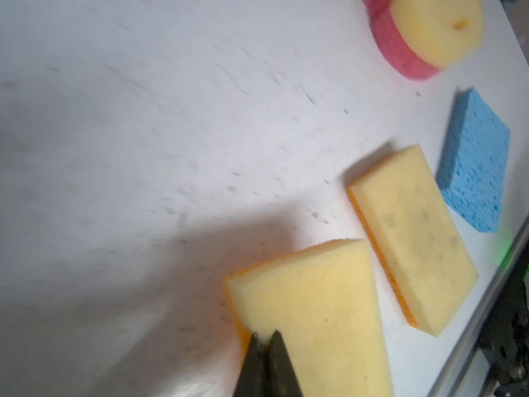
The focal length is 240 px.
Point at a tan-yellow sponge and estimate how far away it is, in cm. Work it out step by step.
Position in the image: (396, 197)
Endpoints: (380, 163), (452, 317)
Size in pixels = sqrt((452 - 380)^2 + (317 - 163)^2) = 170 px
Real size: about 11.9 cm
Distance = focal length * real size / size in pixels = 240 * 11.9 / 170 = 16.8 cm
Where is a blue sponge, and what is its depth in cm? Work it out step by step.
Position in the image: (471, 173)
Endpoints: (465, 219), (481, 98)
Size in pixels = sqrt((481 - 465)^2 + (219 - 98)^2) = 122 px
Real size: about 12.4 cm
Distance = focal length * real size / size in pixels = 240 * 12.4 / 122 = 24.4 cm
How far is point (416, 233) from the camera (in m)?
0.172
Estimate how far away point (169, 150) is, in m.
0.133
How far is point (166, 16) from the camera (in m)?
0.142
